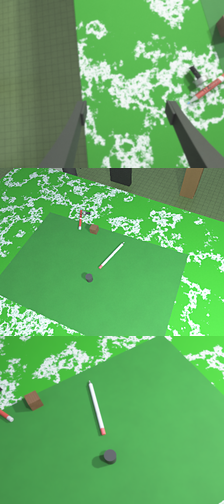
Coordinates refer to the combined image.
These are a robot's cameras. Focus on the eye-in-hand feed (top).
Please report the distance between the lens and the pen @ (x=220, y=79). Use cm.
That's 28.5 cm.
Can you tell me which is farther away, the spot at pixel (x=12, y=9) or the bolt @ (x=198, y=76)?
The spot at pixel (x=12, y=9) is farther.
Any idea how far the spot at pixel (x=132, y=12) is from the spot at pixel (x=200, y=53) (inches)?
~5.9 in
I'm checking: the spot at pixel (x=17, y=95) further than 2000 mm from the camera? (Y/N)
N
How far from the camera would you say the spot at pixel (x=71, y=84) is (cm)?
Its depth is about 121.2 cm.
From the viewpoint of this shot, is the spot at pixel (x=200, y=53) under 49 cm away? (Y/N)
Y
